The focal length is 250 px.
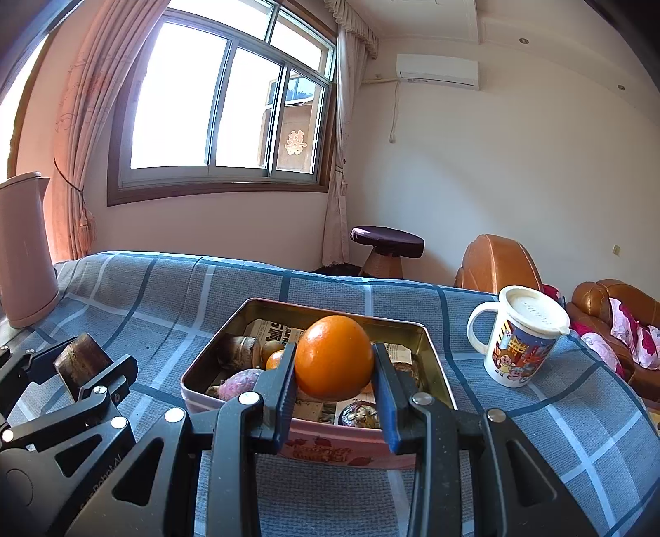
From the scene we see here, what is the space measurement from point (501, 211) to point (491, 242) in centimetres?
109.3

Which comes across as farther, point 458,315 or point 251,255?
point 251,255

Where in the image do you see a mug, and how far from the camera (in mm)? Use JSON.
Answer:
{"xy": [519, 343], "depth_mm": 208}

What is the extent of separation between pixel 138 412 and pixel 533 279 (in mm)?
1332

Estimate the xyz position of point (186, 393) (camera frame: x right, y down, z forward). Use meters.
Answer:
(-0.099, 0.074, 0.140)

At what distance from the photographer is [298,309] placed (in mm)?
274

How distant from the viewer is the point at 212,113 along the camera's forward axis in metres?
1.082

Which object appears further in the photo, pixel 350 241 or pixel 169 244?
pixel 350 241

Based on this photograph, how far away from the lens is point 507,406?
8.06 inches

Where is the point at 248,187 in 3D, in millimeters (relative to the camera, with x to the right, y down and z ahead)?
(-525, -605, 1442)

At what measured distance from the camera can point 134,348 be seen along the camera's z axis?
0.714 feet

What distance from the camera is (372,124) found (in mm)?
2136

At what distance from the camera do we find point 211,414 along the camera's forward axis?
71mm

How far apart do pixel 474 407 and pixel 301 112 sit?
87.94 inches

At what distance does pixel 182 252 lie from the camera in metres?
1.172

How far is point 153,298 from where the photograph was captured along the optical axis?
28.2 centimetres

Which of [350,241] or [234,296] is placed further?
[350,241]

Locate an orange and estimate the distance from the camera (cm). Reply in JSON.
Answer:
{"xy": [334, 357], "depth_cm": 9.4}

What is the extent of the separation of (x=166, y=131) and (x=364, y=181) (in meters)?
1.873
